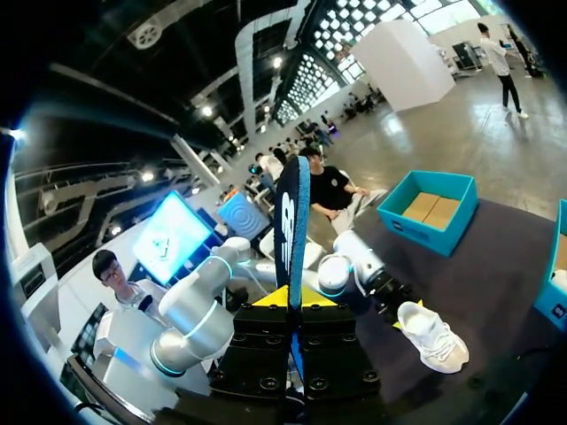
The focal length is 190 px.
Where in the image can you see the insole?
(292, 222)

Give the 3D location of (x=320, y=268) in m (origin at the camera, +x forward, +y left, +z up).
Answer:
(0.585, -0.078, -0.165)

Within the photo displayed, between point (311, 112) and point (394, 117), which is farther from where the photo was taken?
point (311, 112)

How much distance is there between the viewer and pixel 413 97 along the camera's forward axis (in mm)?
3924

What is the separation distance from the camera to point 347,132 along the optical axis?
6.627m

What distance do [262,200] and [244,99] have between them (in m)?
4.346

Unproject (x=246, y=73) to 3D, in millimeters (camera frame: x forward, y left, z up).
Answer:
(4745, 1663, 4891)

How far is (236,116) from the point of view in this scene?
676.3 centimetres

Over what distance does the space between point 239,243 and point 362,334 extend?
0.560 m

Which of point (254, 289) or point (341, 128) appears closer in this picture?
point (254, 289)

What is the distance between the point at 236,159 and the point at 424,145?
6811 mm

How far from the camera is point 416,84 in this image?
3432 mm

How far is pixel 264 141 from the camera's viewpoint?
7215mm

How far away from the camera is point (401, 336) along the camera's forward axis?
0.423m

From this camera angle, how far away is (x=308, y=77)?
6.089 metres

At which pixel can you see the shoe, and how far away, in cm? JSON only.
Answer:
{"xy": [433, 336], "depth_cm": 27.2}

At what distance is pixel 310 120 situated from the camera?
693.7cm

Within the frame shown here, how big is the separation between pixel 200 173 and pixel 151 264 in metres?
5.382

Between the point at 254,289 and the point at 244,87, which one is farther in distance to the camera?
the point at 244,87
